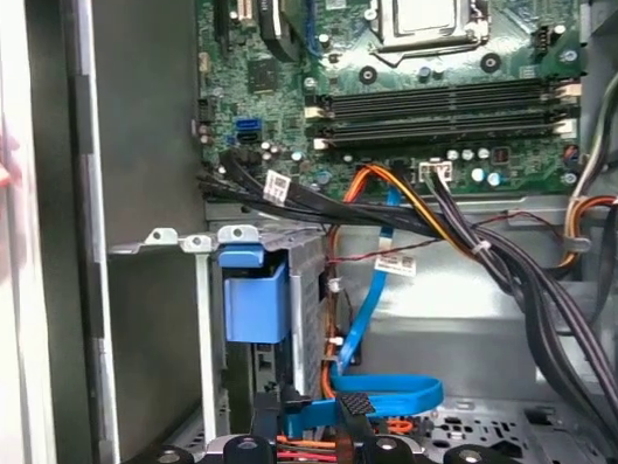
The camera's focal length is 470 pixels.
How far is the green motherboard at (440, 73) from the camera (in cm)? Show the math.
Real size ≈ 24.6 cm
Edge pixels: (200, 73), (581, 73)
Size in pixels = 581 − 200 = 381 px
Depth = focal length × real size / size in pixels = 470 × 24.6 / 381 = 30.3 cm
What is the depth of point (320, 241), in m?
0.262
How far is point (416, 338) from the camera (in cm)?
32.8
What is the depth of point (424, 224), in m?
0.257
